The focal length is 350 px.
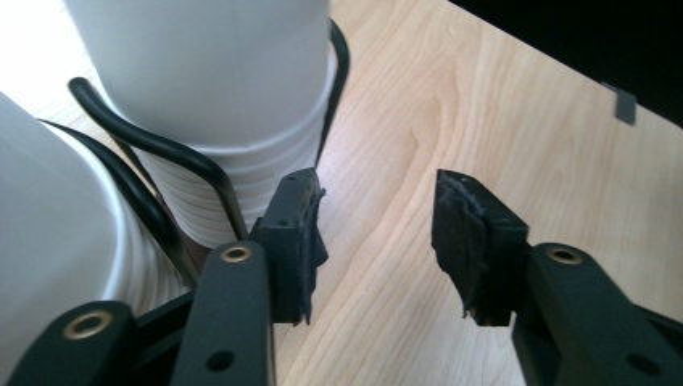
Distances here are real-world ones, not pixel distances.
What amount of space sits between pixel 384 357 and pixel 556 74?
347mm

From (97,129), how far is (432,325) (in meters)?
0.272

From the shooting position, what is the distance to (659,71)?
39.7 cm

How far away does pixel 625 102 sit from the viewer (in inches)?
14.73

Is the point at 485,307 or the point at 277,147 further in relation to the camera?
the point at 277,147

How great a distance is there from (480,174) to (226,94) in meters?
0.245

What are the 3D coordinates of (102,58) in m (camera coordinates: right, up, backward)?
(-0.066, 0.037, -0.096)

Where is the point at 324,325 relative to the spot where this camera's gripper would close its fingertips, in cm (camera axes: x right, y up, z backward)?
(-2.0, -8.1, -10.6)

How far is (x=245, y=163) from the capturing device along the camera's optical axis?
12.6 centimetres

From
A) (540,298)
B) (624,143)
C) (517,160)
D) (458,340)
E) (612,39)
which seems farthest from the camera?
(612,39)

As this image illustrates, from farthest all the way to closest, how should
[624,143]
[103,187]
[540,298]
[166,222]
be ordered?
1. [624,143]
2. [166,222]
3. [103,187]
4. [540,298]

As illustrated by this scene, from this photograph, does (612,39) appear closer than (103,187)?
No

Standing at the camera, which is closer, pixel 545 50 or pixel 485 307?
pixel 485 307

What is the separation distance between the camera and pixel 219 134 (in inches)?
4.42

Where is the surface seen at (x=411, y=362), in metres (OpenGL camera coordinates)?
(0.043, -0.105, -0.216)

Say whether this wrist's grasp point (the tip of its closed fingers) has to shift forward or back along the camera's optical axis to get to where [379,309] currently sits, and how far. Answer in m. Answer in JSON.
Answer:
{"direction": "forward", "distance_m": 0.116}

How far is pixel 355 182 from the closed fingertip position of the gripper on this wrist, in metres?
0.157

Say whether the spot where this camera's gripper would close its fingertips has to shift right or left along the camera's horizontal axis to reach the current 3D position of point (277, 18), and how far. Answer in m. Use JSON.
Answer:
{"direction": "left", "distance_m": 0.026}

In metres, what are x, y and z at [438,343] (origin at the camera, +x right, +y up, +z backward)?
(0.063, -0.097, -0.225)

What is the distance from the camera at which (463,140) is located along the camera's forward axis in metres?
0.308

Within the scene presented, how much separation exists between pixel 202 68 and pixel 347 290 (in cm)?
17.3

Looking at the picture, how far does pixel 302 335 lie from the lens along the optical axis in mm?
212

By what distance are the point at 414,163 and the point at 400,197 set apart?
3.6cm

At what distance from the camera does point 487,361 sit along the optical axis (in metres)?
0.225

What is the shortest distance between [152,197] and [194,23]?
0.174 ft

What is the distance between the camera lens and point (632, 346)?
0.050 meters

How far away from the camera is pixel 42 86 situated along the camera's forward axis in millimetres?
259
